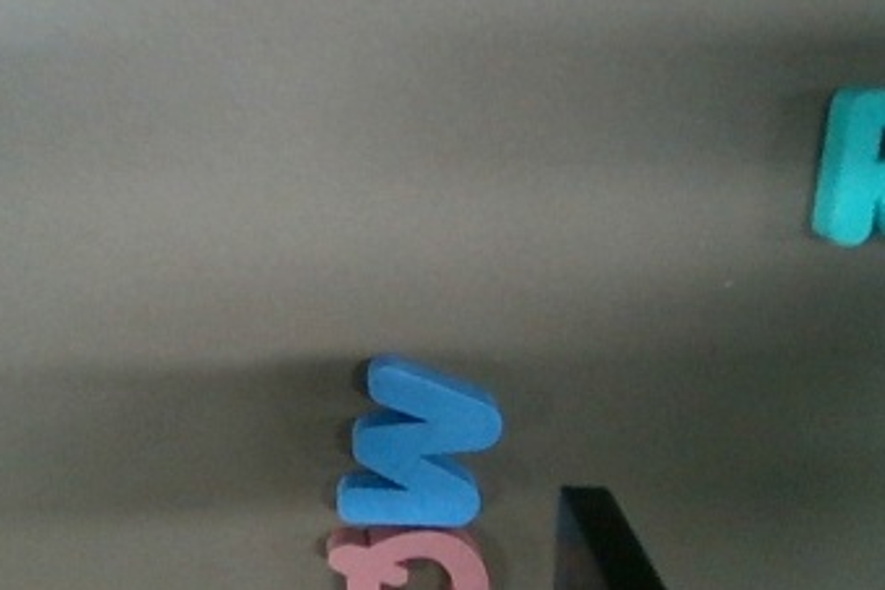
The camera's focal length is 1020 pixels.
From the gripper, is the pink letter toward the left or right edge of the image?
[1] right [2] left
1
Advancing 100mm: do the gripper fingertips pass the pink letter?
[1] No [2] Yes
2
